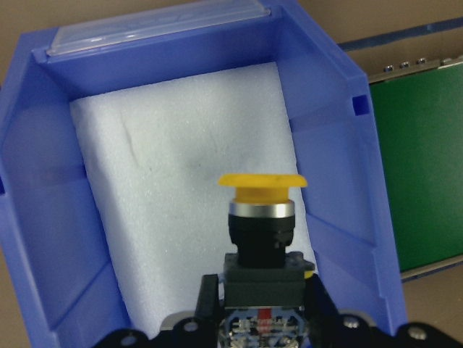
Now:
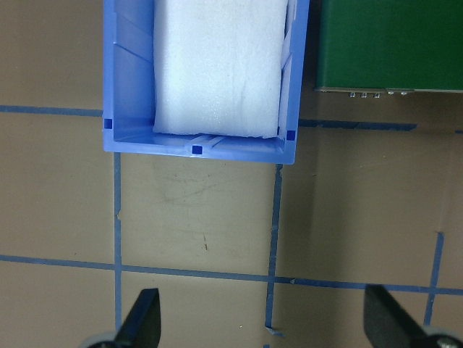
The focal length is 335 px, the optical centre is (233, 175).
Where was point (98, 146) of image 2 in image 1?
out of view
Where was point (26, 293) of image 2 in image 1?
out of view
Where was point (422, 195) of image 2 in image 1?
out of view
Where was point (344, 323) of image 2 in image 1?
out of view
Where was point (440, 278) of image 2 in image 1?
out of view
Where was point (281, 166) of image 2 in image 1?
out of view
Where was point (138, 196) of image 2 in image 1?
out of view
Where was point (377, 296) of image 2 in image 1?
on the gripper
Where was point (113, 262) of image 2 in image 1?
out of view
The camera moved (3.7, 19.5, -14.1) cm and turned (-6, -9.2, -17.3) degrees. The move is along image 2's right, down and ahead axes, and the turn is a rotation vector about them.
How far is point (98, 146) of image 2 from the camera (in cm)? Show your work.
Same point in image 1: out of view, so can't triangulate
Estimated depth ~ 49.6 cm
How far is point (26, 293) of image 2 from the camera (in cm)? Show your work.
Same point in image 1: out of view, so can't triangulate
Estimated depth ~ 54.5 cm
